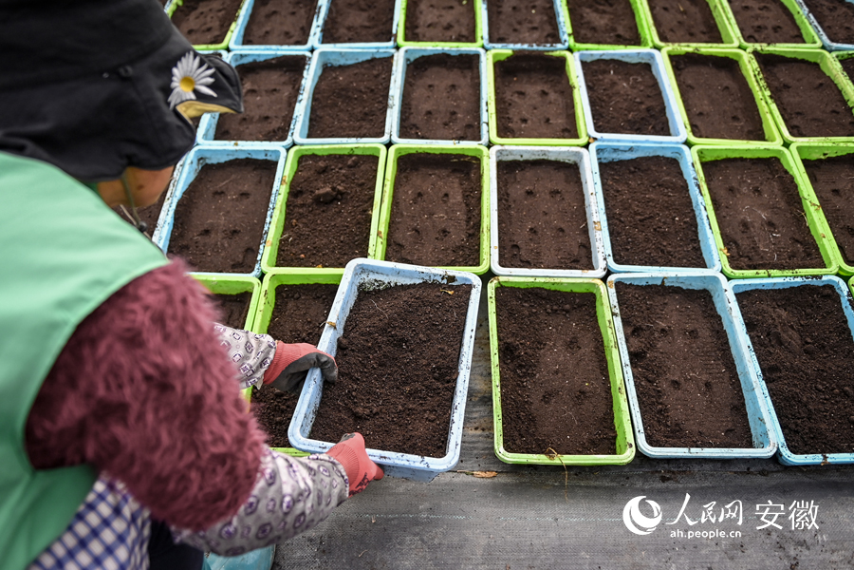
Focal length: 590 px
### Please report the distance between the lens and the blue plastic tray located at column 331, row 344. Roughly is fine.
1.03 metres

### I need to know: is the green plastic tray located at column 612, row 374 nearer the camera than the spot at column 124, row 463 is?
No

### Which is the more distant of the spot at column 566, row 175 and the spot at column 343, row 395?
The spot at column 566, row 175

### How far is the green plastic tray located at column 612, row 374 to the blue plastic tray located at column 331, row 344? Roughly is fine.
0.51 metres

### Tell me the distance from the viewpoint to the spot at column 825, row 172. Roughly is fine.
1.38 metres

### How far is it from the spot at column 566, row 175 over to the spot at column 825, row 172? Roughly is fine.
0.61 metres

